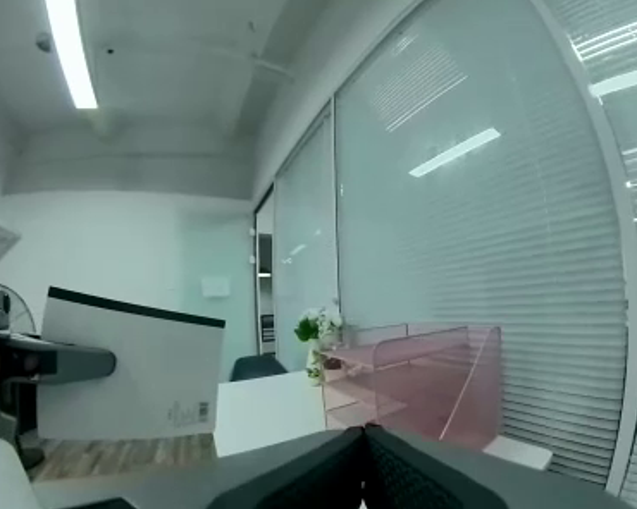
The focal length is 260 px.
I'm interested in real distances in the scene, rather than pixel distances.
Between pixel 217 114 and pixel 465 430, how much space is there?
3996 millimetres

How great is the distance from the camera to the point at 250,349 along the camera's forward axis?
2.971m

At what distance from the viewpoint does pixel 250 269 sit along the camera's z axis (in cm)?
323.8

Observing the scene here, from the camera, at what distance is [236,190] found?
3455mm

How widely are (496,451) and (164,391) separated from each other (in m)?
0.643

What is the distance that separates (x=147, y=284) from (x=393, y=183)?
2950mm

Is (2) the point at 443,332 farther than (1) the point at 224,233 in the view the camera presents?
No

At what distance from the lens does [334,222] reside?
1.327 meters

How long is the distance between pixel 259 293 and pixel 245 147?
2.075 meters

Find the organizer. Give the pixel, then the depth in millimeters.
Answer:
(419,377), 462 millimeters

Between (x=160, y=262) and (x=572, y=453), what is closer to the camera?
(x=572, y=453)

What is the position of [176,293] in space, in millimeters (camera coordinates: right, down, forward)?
(-1641, 405, 2871)

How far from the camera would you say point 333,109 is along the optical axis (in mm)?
1505

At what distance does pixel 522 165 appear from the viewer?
20.31 inches

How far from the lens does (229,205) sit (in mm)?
3369

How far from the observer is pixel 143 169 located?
3098 mm

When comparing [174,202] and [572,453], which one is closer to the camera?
[572,453]

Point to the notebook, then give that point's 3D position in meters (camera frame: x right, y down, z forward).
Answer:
(133,365), at (-0.190, 0.103, 0.226)

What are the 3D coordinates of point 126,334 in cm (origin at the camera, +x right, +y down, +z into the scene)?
(-19.3, 7.2, 22.9)
